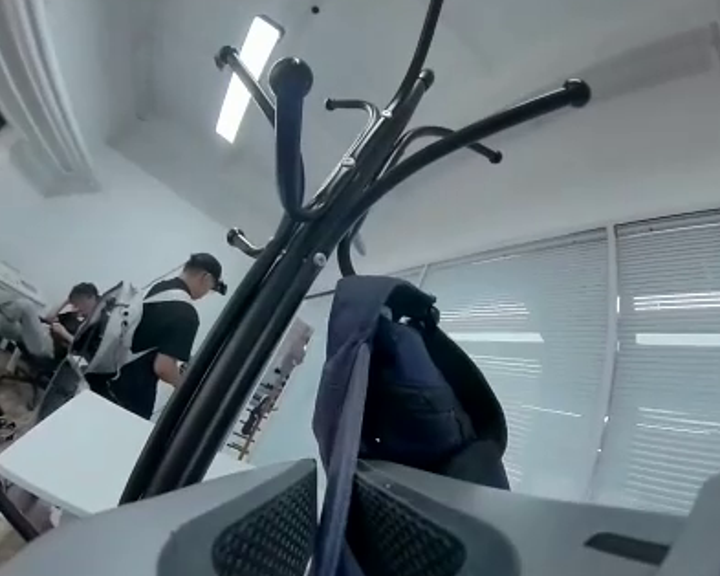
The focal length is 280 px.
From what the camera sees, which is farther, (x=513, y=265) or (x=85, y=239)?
(x=85, y=239)

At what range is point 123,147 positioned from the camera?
225.4 cm

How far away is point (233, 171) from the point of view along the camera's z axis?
117.11 inches

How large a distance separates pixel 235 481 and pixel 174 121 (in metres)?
3.845

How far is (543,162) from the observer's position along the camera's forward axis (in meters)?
1.486

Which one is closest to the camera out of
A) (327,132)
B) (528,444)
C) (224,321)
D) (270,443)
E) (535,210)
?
(224,321)

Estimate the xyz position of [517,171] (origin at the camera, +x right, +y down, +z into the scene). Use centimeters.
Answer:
(100.5, -75.8, 162.5)

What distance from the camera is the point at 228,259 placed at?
2821mm

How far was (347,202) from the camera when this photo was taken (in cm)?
21.8

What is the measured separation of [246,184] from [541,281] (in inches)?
122.48

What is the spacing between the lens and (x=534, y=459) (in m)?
0.731

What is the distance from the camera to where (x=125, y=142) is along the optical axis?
7.445 feet

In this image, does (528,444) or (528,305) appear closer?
(528,444)

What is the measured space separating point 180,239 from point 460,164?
9.034 feet

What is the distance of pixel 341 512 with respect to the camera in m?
0.083

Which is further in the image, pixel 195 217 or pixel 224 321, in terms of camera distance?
pixel 195 217

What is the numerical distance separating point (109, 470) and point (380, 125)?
850mm

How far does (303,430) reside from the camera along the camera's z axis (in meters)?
1.735

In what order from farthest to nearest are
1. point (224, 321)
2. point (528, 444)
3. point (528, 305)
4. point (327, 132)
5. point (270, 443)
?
point (327, 132)
point (270, 443)
point (528, 305)
point (528, 444)
point (224, 321)

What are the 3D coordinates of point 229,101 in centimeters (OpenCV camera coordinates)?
(-90.3, -137.9, 171.5)

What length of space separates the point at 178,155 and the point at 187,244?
1072 mm

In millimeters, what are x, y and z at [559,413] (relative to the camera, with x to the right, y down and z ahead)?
(678, 398, 766)

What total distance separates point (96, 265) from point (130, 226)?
51.4 centimetres
